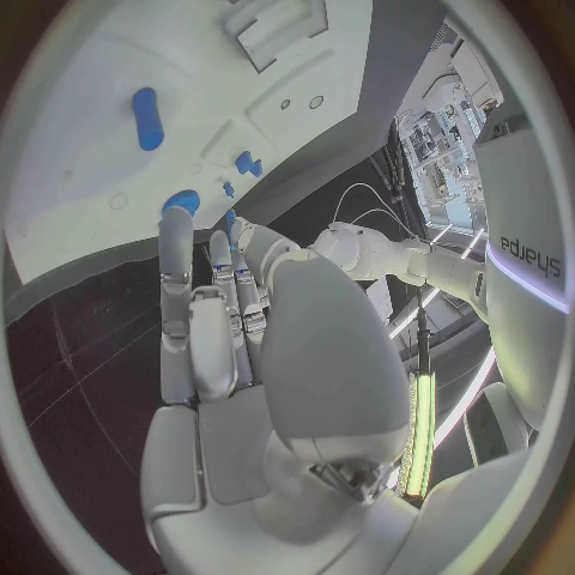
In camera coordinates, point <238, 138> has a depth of 16.9cm.
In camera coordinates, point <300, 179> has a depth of 45.6cm.
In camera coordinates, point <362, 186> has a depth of 64.5cm.
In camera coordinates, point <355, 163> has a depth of 56.1cm.
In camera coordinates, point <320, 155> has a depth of 35.0cm.
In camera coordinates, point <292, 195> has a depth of 58.4cm.
